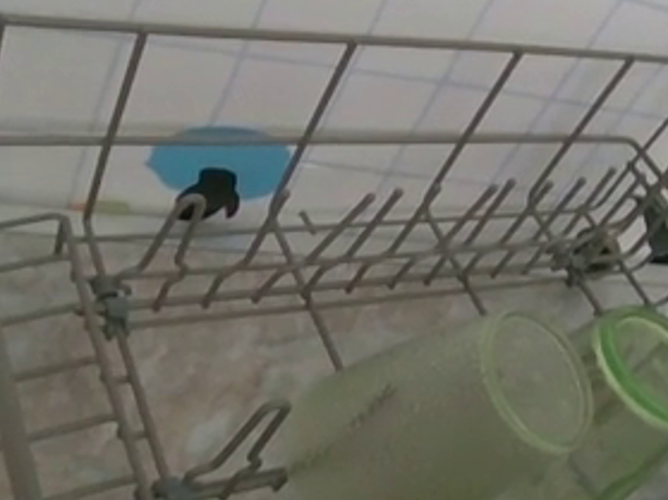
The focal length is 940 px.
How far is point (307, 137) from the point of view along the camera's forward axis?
53.6 centimetres

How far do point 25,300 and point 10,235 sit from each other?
0.147ft

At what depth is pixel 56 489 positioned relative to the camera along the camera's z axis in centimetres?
41.9

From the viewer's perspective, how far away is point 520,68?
56.7cm

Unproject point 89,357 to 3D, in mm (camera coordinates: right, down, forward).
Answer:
(-121, 53, 462)

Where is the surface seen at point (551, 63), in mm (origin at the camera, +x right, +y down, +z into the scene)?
(132, -113, 572)

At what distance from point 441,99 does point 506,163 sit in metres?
0.082

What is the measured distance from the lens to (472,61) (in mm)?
555

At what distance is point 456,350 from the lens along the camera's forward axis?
14.16 inches

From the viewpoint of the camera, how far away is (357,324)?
561 millimetres

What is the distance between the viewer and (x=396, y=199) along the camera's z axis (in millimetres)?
629

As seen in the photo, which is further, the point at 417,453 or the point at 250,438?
the point at 250,438

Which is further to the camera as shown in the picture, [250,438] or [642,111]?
[642,111]

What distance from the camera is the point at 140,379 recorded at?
47.6 cm

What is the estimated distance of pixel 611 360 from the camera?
420 millimetres

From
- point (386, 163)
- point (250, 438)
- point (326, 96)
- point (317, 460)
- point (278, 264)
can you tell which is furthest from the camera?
point (386, 163)

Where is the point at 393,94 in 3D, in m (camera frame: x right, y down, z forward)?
(0.035, -0.093, 0.559)

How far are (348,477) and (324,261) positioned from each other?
19.0cm

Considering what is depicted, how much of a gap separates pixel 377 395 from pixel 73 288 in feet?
0.641

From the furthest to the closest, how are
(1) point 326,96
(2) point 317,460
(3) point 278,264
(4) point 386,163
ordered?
(4) point 386,163, (3) point 278,264, (1) point 326,96, (2) point 317,460

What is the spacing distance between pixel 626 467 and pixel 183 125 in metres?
0.298

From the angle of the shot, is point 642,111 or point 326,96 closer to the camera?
point 326,96

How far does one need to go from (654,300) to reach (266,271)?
303 millimetres
